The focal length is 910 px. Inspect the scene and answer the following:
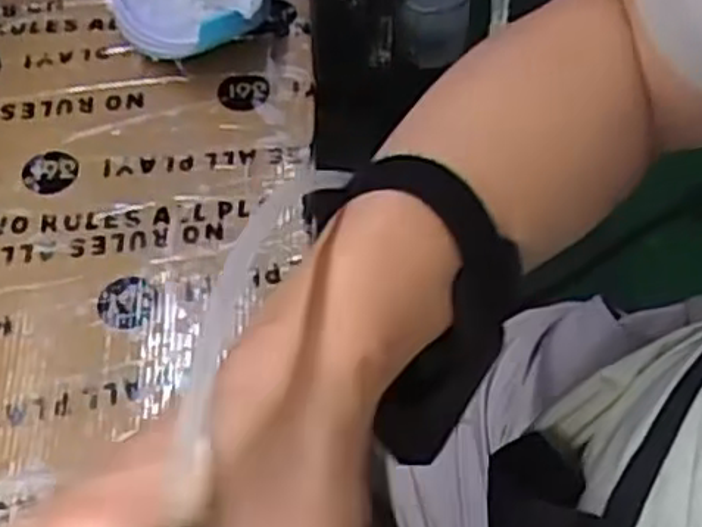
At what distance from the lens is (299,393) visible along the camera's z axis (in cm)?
24.6

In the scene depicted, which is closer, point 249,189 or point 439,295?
point 439,295

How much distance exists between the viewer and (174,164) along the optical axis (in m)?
0.591

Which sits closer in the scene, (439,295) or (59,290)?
(439,295)

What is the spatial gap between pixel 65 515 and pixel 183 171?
39.9cm

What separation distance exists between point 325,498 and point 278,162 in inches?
14.82

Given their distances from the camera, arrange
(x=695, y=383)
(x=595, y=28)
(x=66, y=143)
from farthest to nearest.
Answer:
(x=66, y=143) > (x=695, y=383) > (x=595, y=28)

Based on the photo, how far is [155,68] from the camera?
633 millimetres

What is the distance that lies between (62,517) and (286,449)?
56 millimetres

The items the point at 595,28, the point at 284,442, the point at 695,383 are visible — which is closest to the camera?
the point at 284,442

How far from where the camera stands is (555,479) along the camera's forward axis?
392mm

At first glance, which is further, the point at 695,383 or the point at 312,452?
the point at 695,383

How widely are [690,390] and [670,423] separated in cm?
2.0

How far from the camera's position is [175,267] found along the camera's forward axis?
0.556 meters

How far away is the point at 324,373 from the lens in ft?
0.833

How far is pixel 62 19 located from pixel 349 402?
1.687 feet

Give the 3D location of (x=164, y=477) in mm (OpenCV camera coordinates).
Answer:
(-43, 49, 213)

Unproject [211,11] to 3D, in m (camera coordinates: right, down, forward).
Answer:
(-0.096, -0.174, 0.634)

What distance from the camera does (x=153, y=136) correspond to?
2.000 feet

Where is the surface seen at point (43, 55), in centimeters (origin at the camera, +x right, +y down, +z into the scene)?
(-21.6, -14.7, 65.4)

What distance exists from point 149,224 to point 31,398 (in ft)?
0.414

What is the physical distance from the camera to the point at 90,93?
63.3 cm

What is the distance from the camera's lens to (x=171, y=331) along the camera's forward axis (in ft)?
1.738
